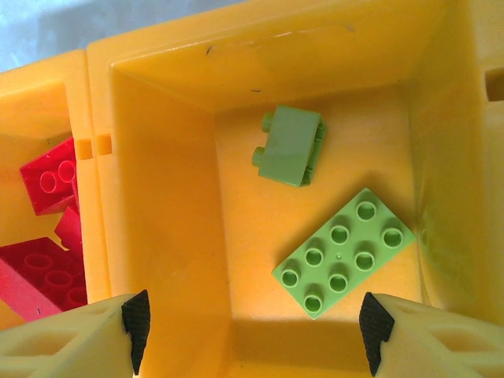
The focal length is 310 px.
Which ways, and how much each, should the gripper shift so its fingertips land on the lime-filled orange bin near (402,76)? right by 2.5 in / up by 2.3 in / forward by 2.8 in
What side-to-side motion aligns the claw with the lime square brick near (365,235)? right by 2.0 in
How much approach distance remains between the fingertips and the lime square brick near (365,235)? about 2.0 in
